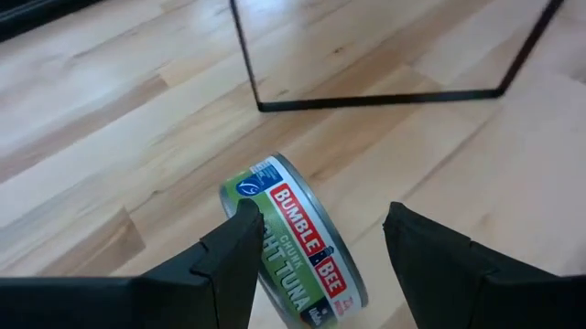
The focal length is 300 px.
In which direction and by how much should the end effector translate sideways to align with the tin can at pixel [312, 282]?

0.4 centimeters to the left

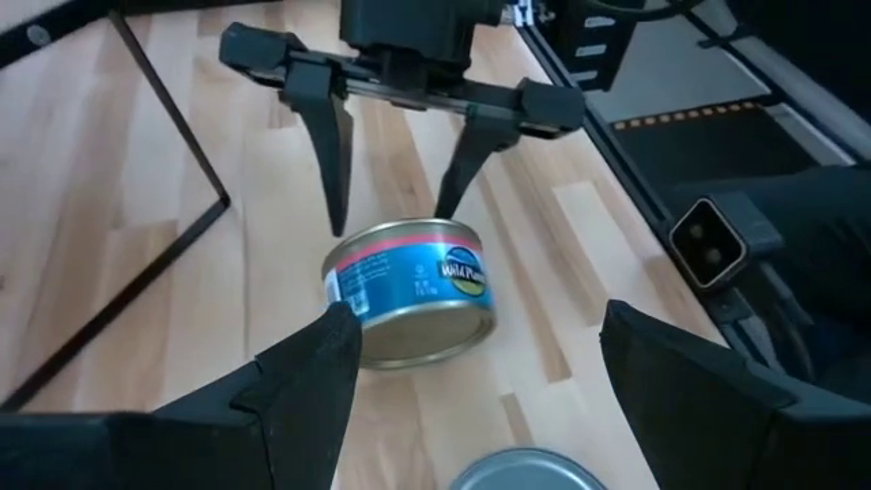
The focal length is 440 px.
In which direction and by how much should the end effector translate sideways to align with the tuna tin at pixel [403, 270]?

2.6 centimeters to the left

